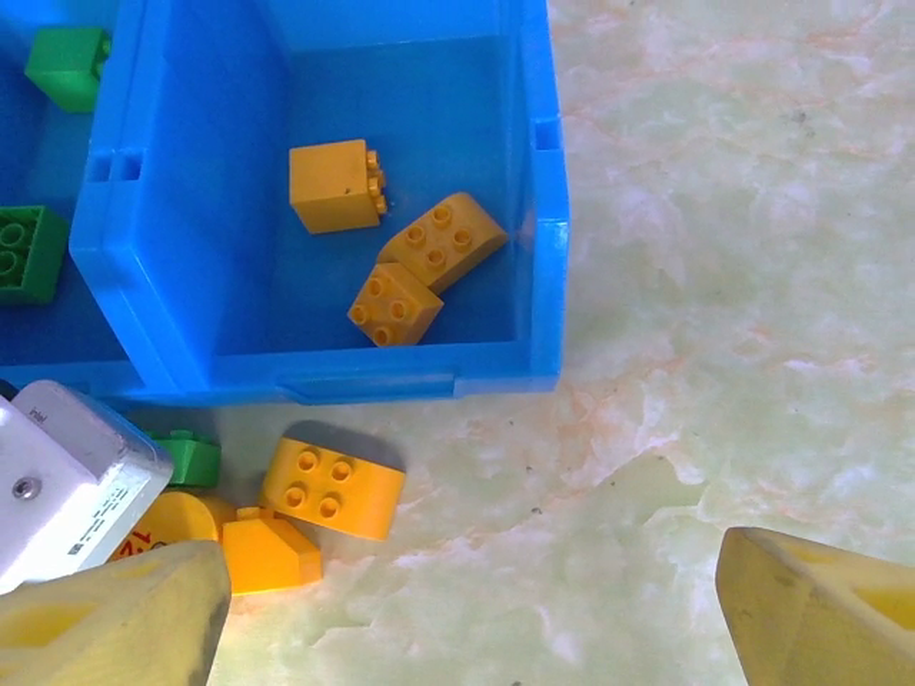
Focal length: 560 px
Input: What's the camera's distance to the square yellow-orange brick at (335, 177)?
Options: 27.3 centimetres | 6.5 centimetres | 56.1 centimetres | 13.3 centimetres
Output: 27.3 centimetres
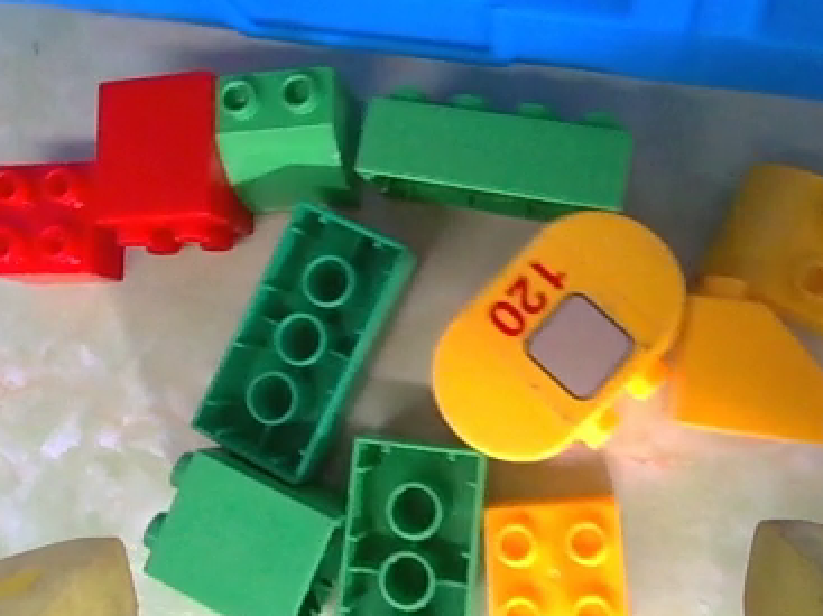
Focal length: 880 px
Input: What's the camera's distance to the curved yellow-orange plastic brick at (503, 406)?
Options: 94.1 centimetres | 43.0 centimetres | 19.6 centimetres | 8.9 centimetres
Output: 19.6 centimetres
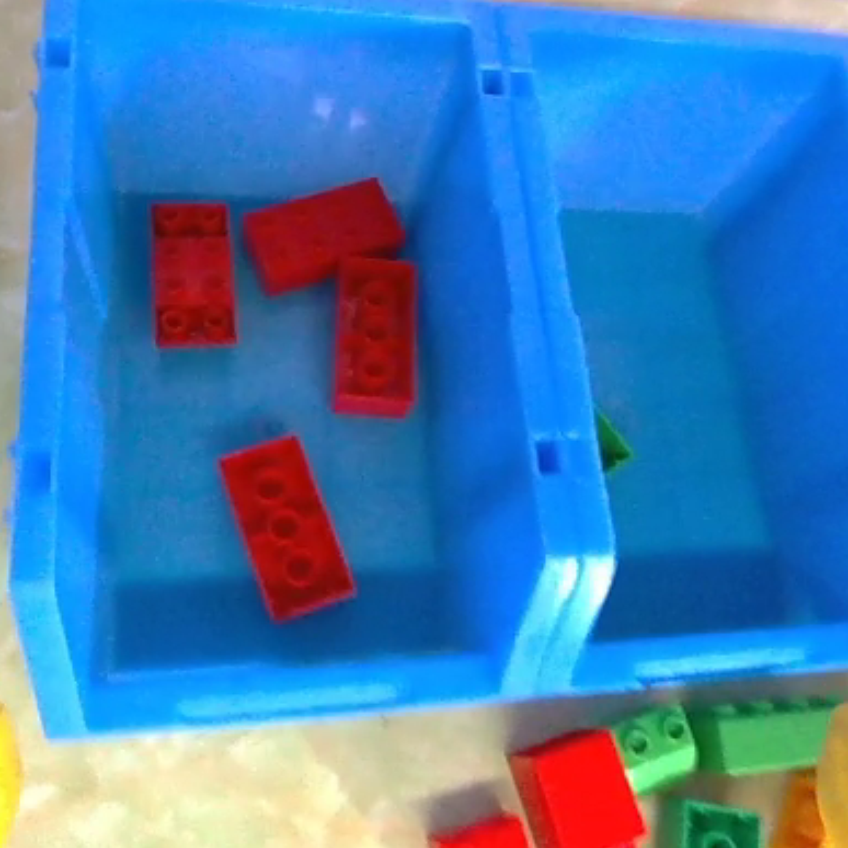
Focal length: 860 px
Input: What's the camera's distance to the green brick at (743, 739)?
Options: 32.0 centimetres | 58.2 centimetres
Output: 32.0 centimetres
